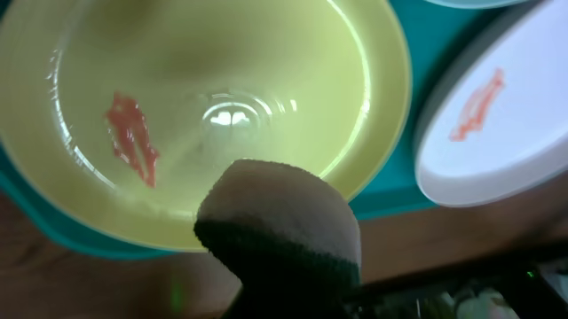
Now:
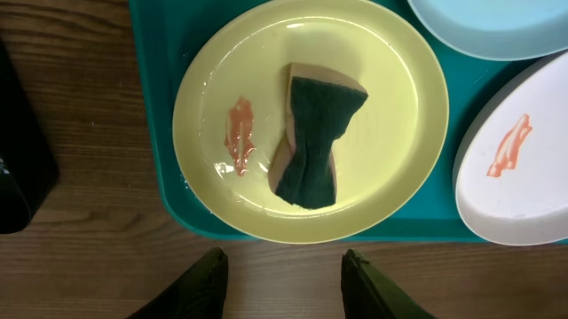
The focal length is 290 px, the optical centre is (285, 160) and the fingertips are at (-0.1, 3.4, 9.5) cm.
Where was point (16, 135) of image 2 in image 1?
out of view
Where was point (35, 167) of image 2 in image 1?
out of view
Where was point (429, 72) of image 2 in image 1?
[384, 30]
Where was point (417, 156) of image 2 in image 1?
[374, 130]
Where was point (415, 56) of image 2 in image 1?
[363, 8]
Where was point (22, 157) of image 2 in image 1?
out of view
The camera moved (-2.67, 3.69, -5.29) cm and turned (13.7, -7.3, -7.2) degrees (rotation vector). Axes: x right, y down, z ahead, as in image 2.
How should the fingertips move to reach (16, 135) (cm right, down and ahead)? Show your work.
In image 1: out of view, so can't triangulate
Depth ≈ 18.1 cm
Right of the camera ≈ -17.1 cm
Down from the camera ≈ -1.6 cm
From the fingertips = (right, down, depth) - fingertips = (-17.1, -1.6, 18.1) - (-0.1, 3.4, 9.5) = (-17.0, -5.0, 8.6) cm
Between the fingers? no
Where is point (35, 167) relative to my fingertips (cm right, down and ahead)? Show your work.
In image 1: out of view, so can't triangulate
Depth ≈ 19.4 cm
Right of the camera ≈ -17.0 cm
Down from the camera ≈ 0.4 cm
From the fingertips = (right, down, depth) - fingertips = (-17.0, 0.4, 19.4) - (-0.1, 3.4, 9.5) = (-16.9, -3.0, 9.9) cm
Between the fingers? no
